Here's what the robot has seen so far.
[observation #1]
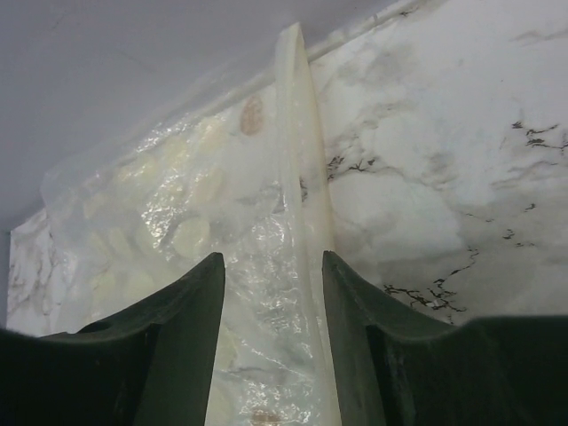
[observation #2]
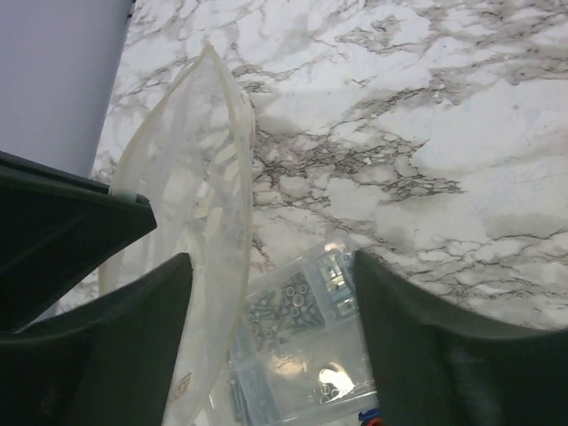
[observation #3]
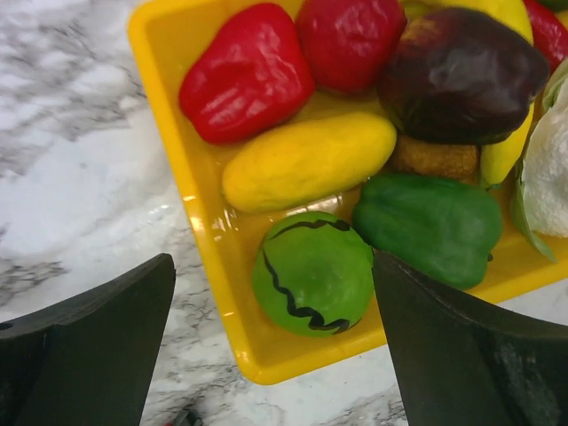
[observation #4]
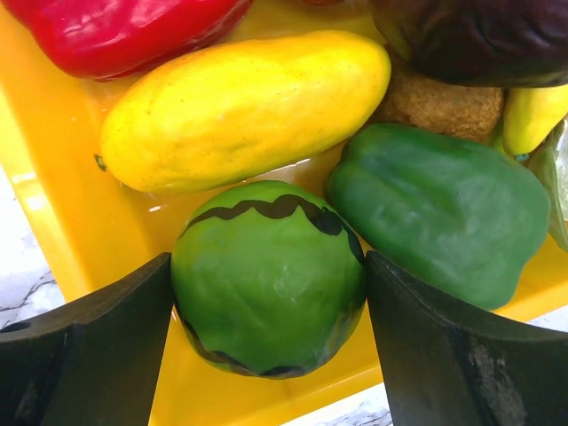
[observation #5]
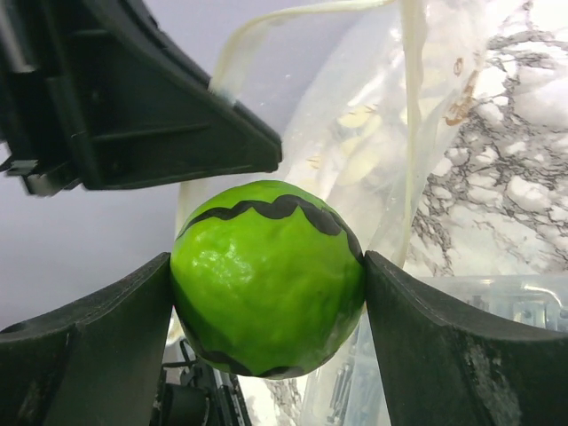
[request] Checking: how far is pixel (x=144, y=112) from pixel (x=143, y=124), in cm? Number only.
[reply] 0.5
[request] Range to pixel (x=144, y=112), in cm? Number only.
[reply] 14.7
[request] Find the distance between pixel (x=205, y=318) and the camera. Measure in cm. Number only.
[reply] 11.6
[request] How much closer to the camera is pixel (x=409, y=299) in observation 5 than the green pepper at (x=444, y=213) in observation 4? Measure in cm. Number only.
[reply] 4.4
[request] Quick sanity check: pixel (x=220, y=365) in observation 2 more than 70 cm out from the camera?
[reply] No.
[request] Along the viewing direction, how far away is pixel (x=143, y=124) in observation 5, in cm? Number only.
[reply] 14.9
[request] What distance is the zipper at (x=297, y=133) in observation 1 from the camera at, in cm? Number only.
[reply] 21.6
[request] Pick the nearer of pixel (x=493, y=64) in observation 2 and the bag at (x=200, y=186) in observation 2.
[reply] pixel (x=493, y=64) in observation 2
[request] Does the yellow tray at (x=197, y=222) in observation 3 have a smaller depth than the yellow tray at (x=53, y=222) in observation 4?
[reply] No.
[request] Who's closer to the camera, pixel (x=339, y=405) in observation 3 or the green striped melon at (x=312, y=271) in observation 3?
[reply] green striped melon at (x=312, y=271) in observation 3
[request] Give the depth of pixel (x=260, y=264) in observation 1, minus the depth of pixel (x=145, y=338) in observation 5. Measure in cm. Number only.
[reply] 11.9
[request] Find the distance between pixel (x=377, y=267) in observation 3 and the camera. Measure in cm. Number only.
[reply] 14.1
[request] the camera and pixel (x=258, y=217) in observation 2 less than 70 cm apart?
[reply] Yes.
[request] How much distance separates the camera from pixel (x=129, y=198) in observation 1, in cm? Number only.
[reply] 32.8
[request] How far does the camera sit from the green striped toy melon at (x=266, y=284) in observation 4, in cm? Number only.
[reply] 10.5
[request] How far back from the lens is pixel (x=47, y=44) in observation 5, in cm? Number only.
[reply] 12.1
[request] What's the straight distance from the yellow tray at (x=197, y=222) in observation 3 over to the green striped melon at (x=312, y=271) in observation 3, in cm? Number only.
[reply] 7.5
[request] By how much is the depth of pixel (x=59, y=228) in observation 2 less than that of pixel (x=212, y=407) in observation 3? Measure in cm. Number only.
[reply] 13.5
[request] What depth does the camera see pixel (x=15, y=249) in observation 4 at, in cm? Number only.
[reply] 17.4
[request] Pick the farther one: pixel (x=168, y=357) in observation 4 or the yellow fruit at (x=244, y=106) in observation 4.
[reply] pixel (x=168, y=357) in observation 4
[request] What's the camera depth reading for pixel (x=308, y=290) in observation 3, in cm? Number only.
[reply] 19.4
